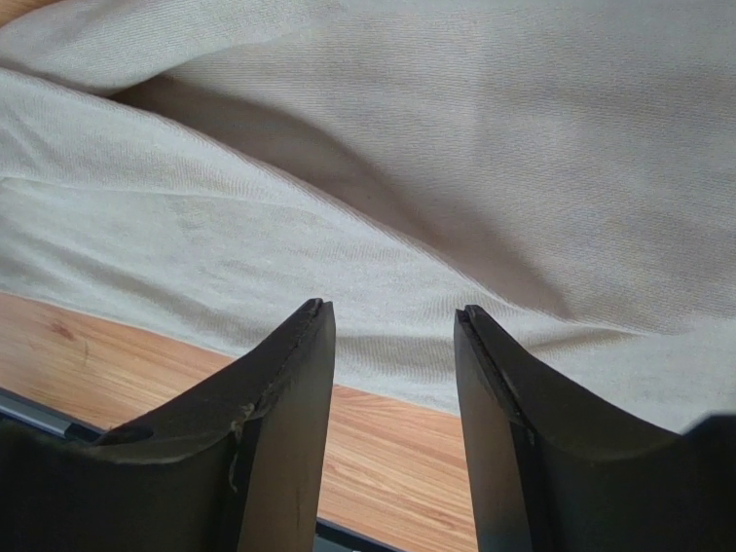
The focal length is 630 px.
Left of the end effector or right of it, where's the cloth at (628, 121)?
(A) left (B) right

B

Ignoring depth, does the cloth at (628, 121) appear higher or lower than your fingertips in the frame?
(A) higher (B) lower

A

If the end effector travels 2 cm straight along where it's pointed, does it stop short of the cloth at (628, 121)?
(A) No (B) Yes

B

